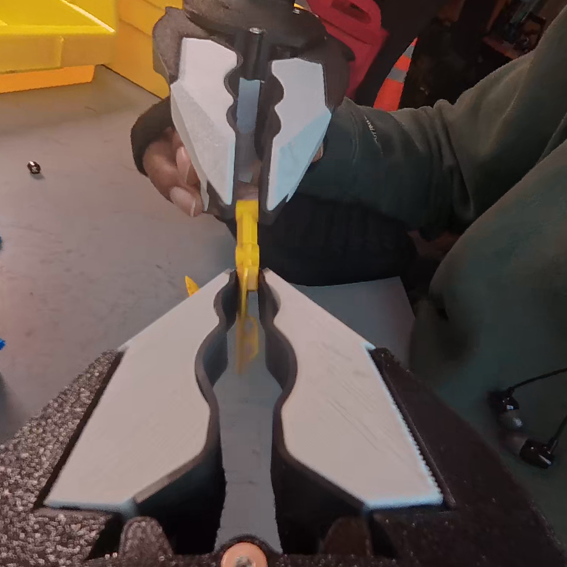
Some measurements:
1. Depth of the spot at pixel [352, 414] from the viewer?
7.9 centimeters
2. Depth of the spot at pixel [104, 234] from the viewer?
25.4 centimeters
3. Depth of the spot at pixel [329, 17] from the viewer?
108.6 centimeters
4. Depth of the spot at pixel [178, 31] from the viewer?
18.8 centimeters
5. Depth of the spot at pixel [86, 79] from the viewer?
38.5 centimeters
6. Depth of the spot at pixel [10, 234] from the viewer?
22.3 centimeters
